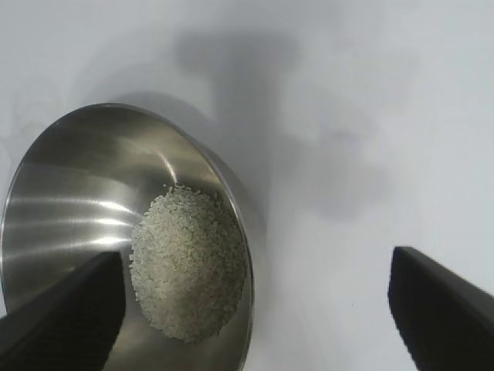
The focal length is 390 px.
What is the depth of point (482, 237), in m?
0.235
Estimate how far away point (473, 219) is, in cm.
23.7
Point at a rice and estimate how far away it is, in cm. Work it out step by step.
Position in the image: (185, 266)
Opposite edges: (172, 338), (201, 192)
Span in pixels = √((201 − 172)² + (338 − 192)²) = 149 px
Physical span ≈ 11.2 cm
Distance = focal length × physical span ÷ span in pixels = 390 × 11.2 ÷ 149 = 29.3 cm
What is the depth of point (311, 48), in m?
0.279
